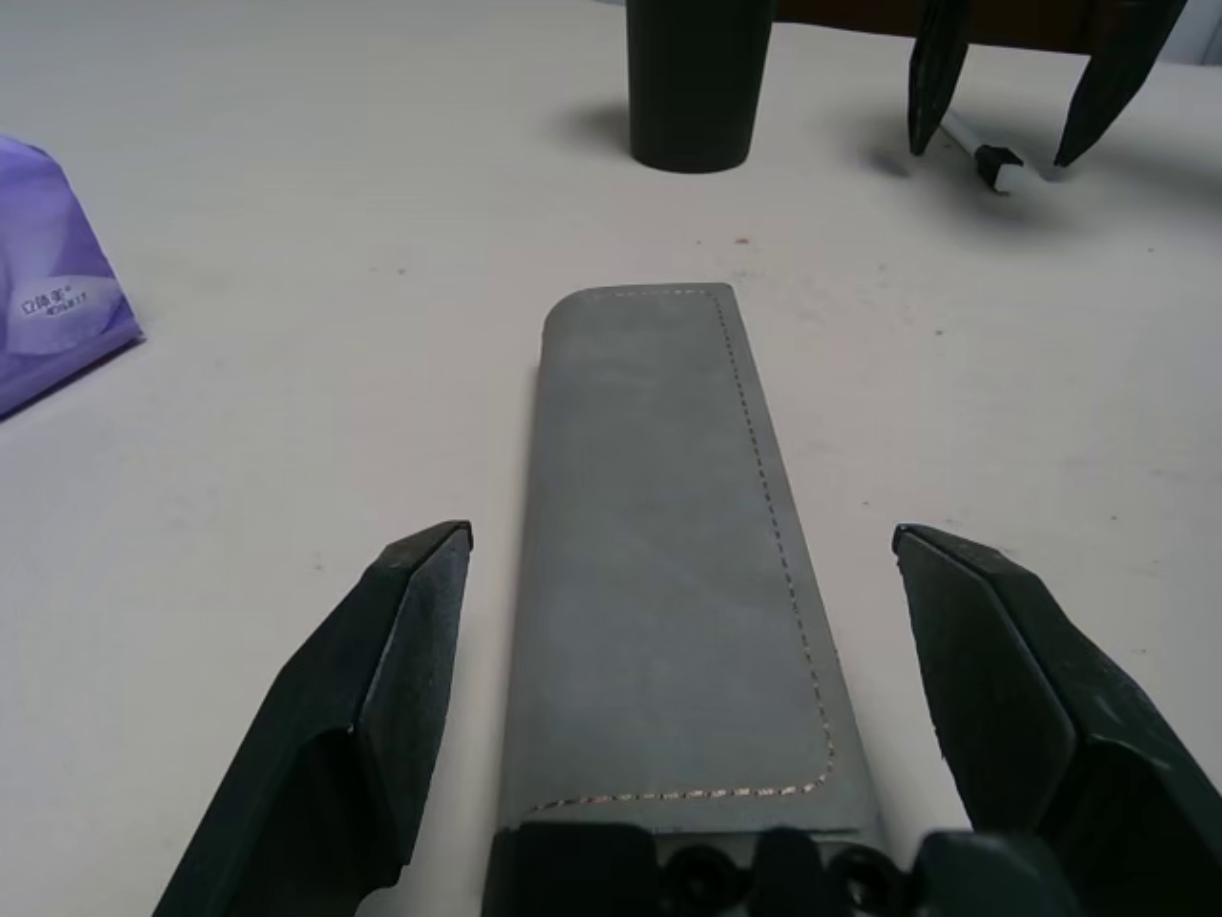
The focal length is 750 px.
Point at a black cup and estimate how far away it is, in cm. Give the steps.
Pixel: (697, 52)
Opposite edges: (631, 86), (758, 86)
Size in the image = 758 - 631 = 127 px
Real size ≈ 5.9 cm
Distance = focal length * real size / size in the image = 750 * 5.9 / 127 = 34.8 cm
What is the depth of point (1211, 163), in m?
0.371
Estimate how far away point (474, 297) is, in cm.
26.8
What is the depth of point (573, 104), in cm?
44.1
